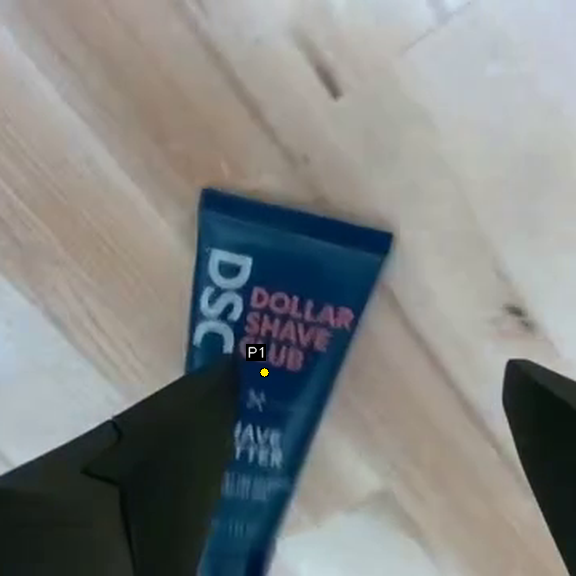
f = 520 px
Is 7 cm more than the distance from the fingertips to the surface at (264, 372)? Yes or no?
Yes
